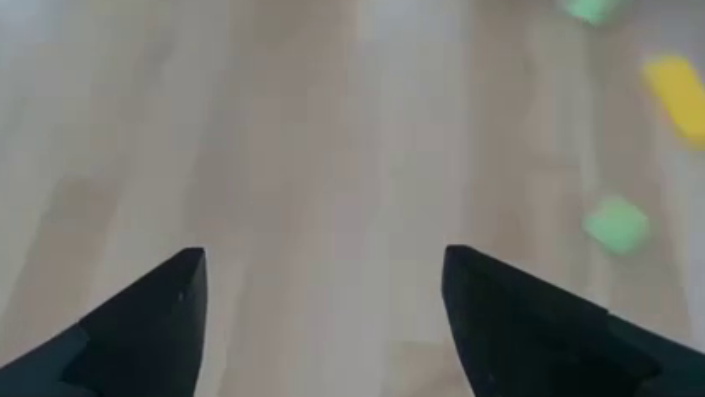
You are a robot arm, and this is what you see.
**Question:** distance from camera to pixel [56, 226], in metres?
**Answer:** 0.351 metres.

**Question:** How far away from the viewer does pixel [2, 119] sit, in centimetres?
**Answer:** 38.1 centimetres.

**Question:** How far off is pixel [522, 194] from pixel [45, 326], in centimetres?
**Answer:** 33.1 centimetres.

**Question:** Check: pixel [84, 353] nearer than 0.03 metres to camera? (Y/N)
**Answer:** N.

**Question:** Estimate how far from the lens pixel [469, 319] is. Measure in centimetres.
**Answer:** 10.2 centimetres.

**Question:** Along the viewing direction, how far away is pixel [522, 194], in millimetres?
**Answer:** 406 millimetres.

